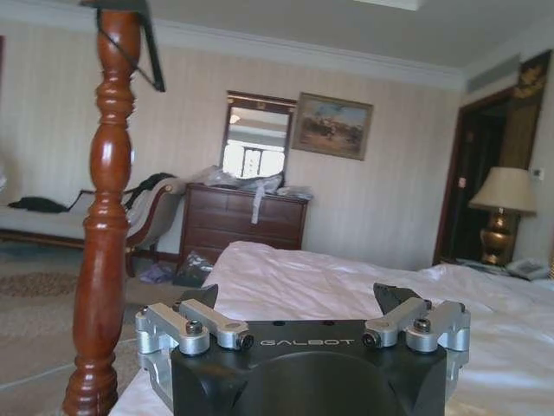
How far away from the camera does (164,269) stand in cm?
312.5

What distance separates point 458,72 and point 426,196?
1404mm

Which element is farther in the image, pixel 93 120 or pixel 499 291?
pixel 93 120

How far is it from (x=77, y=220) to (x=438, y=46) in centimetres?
381.1

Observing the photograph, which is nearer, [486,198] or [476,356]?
[476,356]

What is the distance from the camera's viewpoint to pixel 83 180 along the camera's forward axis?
3625 mm

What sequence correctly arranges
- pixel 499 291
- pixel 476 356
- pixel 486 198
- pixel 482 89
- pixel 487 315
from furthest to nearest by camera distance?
pixel 482 89
pixel 486 198
pixel 499 291
pixel 487 315
pixel 476 356

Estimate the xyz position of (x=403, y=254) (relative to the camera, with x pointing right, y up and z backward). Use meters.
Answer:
(1.410, -0.472, -3.847)

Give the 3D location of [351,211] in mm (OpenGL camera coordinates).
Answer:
(810, 17, -3795)

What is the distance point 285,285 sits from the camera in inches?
45.88

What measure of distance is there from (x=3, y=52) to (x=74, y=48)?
0.715 m

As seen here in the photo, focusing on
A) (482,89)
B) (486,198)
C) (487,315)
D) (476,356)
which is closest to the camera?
(476,356)

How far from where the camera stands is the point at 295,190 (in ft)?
10.877

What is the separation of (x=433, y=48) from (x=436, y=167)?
4.028ft

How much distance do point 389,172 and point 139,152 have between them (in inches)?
107.15

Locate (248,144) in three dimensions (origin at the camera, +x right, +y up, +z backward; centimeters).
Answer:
(-32.1, 73.0, -365.5)

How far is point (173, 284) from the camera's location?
9.563ft

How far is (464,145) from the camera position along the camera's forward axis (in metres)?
3.655

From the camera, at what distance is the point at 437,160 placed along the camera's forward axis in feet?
12.456

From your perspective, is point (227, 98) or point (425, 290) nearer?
point (425, 290)

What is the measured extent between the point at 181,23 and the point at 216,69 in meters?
0.571

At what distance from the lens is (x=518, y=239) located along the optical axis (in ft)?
8.564

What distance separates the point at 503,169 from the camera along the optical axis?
2.465 meters
